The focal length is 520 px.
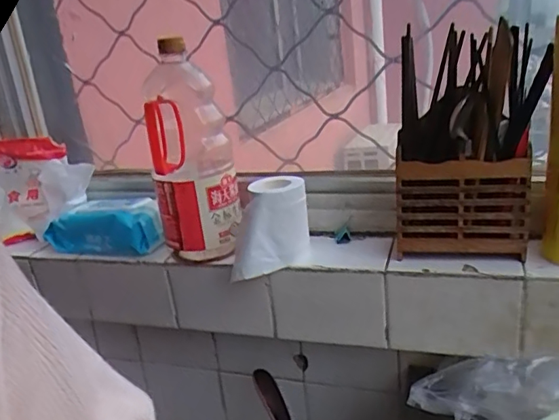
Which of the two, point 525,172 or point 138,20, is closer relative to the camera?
point 525,172

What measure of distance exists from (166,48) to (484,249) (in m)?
0.457

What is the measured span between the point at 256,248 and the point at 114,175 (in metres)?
0.333

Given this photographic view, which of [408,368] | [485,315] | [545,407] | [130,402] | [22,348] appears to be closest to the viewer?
[22,348]

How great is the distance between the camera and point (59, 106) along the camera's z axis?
97.4 centimetres

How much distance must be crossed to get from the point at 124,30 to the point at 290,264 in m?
0.509

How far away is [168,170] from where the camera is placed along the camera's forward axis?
67.9cm

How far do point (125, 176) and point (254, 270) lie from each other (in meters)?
0.332

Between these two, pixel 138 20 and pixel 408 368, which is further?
pixel 138 20

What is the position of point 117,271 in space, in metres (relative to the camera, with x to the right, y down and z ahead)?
(-0.241, 0.092, 0.775)

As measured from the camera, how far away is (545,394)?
0.543 metres

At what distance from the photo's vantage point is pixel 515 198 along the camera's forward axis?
57.9 cm

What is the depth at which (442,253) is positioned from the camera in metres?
0.626

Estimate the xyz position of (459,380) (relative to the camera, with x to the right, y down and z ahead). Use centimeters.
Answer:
(20.8, 19.7, 60.1)

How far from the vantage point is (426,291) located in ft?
2.011

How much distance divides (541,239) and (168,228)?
0.476 metres

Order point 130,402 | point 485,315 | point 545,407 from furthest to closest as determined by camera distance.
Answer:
point 485,315 > point 545,407 > point 130,402

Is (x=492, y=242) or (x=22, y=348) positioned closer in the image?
(x=22, y=348)

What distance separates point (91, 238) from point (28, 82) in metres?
0.306

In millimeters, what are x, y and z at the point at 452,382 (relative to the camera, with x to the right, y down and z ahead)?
(200, 199, 602)

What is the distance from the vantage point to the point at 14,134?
2.828 ft

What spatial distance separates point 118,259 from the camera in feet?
2.498

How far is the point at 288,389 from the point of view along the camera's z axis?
852 mm
